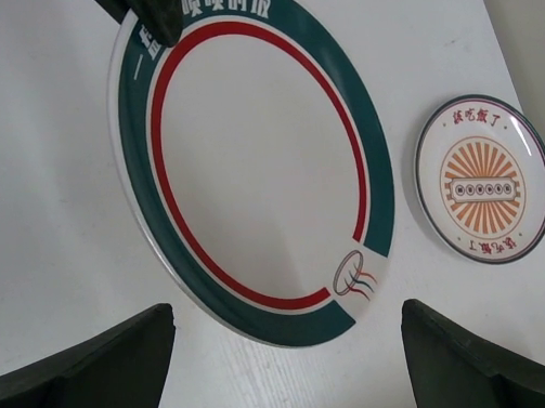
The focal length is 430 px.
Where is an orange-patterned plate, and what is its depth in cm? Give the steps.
Location: (484, 171)
Edges: (484, 95), (484, 262)
Size in the image = 262 - 95 = 167 px
Physical size ~ 17.7 cm
Distance = focal length * physical size / size in the image = 430 * 17.7 / 167 = 45.6 cm
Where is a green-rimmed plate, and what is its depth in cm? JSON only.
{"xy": [252, 155], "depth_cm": 19.1}
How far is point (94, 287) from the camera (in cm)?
32.9
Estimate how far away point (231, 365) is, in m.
0.356
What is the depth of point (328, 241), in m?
0.207
